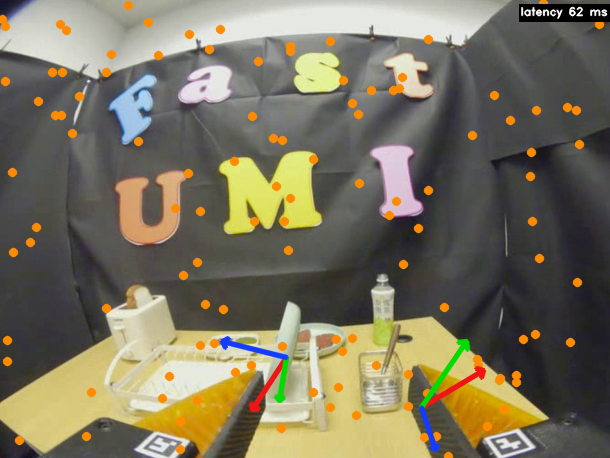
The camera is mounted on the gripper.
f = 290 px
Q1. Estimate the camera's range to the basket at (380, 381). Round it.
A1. Its depth is about 17 in.

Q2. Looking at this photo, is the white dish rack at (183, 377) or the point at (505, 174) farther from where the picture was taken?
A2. The point at (505, 174) lies farther out.

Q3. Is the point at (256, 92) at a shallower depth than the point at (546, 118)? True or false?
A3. False

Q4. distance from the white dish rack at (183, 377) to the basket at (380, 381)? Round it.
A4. 17 in

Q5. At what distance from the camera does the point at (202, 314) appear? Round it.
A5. Roughly 40 in from the viewpoint.

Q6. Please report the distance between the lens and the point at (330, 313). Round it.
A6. Roughly 40 in from the viewpoint.

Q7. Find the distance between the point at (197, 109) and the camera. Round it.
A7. 41 in, roughly.

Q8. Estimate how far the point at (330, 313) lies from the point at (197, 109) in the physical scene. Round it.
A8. Close to 41 in.

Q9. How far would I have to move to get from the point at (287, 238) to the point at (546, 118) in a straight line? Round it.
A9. Just about 40 in.

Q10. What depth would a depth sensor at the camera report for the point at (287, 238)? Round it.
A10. I'd estimate 41 in.

